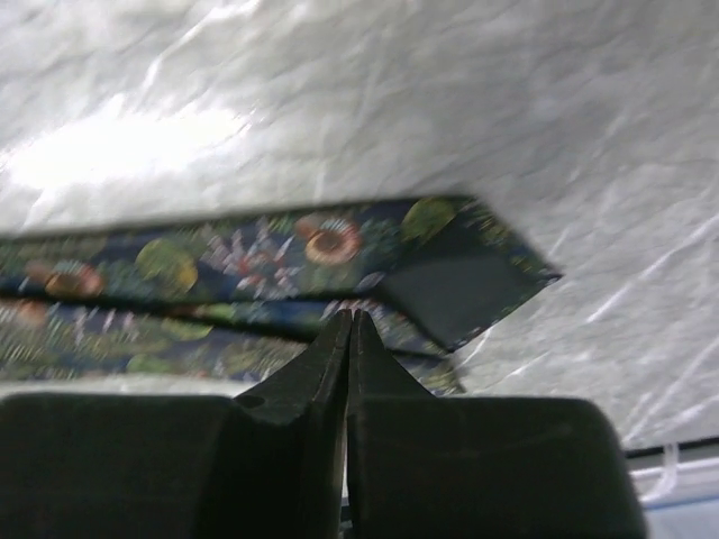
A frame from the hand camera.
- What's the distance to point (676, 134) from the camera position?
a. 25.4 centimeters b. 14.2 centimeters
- b
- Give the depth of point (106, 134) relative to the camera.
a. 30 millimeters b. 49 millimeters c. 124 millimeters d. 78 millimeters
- c
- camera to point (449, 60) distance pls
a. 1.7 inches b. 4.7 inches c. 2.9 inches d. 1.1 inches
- b
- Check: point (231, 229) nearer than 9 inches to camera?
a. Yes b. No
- a
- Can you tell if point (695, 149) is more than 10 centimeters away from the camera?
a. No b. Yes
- b
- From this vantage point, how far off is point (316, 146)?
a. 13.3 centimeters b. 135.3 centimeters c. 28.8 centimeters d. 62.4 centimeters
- a
